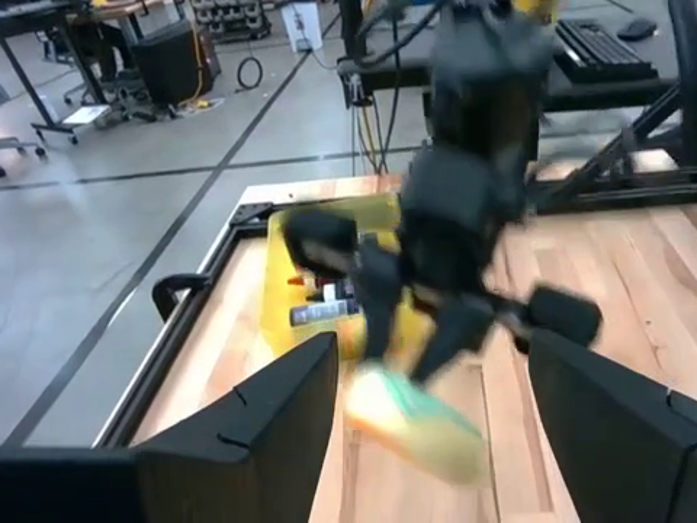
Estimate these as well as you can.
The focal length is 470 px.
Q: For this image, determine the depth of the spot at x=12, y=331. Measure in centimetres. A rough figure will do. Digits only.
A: 218
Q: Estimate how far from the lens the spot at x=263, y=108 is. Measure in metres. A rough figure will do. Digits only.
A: 4.08
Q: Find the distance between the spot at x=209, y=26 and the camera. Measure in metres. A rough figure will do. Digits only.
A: 5.44
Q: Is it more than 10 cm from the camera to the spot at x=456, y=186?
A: yes
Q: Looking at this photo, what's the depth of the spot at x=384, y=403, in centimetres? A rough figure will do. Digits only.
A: 21
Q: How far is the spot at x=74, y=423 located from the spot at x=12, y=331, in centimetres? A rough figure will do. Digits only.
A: 76
